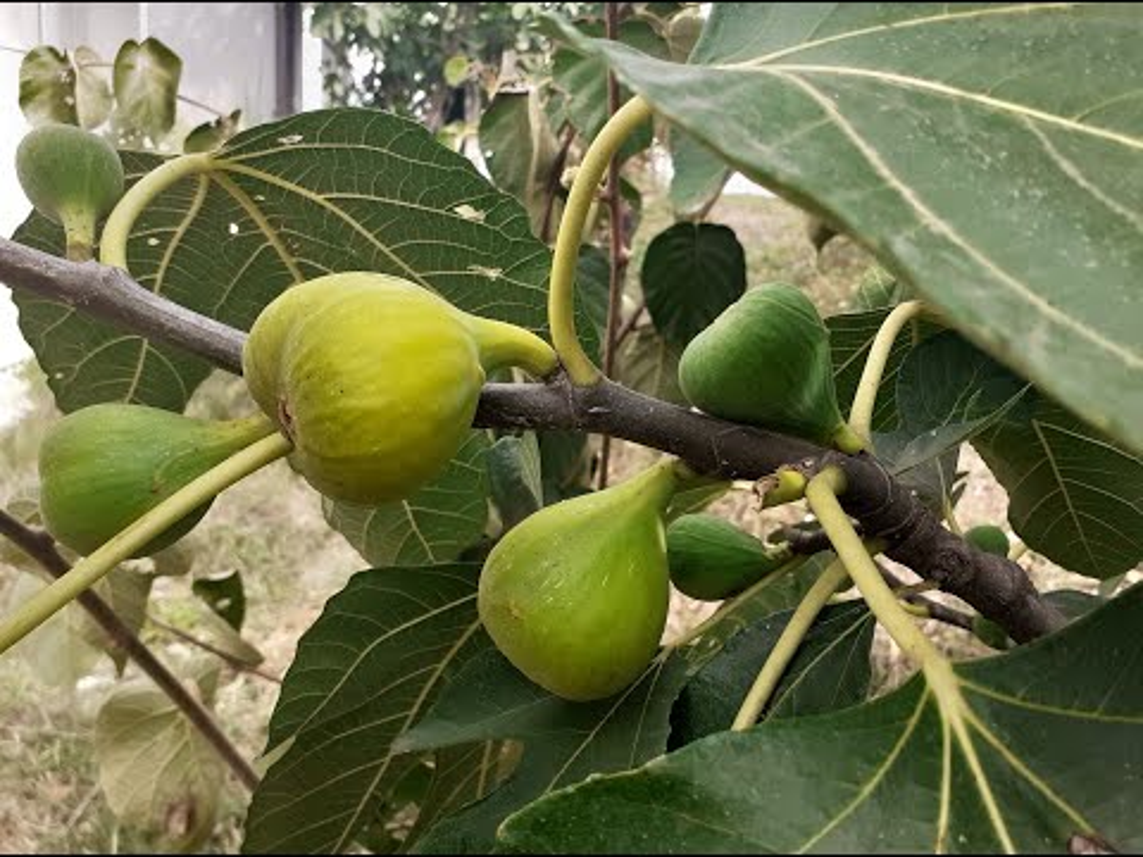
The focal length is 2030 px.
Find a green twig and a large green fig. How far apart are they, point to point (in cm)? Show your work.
Green twig: pixel (575, 239), depth ≈ 47.9 cm
Large green fig: pixel (377, 379), depth ≈ 43.5 cm
Offset across the image ≈ 5.4 cm
Depth offset = 47.9 − 43.5 = 4.4 cm
Total distance = √(offset across the image² + depth offset²) = √(5.4² + 4.4²) = 7.0 cm
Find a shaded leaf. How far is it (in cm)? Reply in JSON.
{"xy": [801, 682], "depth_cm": 55.0}
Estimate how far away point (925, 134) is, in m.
0.384
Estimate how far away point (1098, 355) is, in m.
0.358
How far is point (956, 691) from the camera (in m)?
0.438
